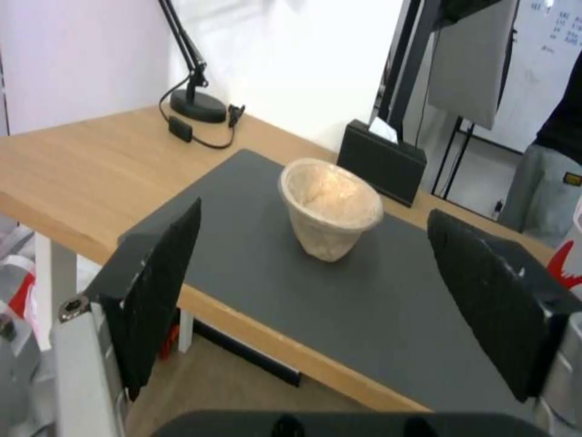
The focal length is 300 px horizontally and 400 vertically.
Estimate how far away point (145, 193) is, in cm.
43.5
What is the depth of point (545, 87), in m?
2.218
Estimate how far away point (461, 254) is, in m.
0.104
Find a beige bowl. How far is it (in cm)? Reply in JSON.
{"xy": [332, 205], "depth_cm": 49.9}
